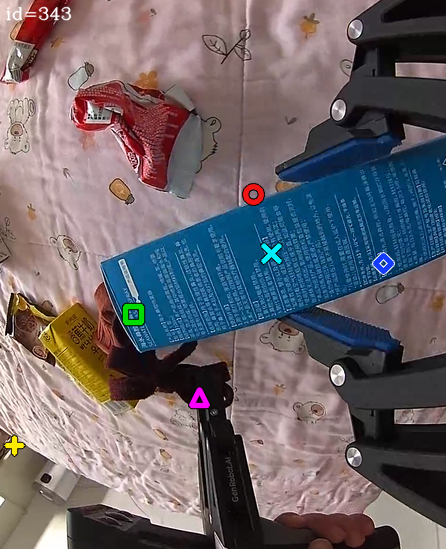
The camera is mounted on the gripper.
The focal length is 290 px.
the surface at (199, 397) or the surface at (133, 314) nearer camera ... surface at (133, 314)
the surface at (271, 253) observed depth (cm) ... 10
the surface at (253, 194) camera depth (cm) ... 20
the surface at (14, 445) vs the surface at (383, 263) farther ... surface at (14, 445)
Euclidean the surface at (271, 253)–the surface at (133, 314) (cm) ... 6
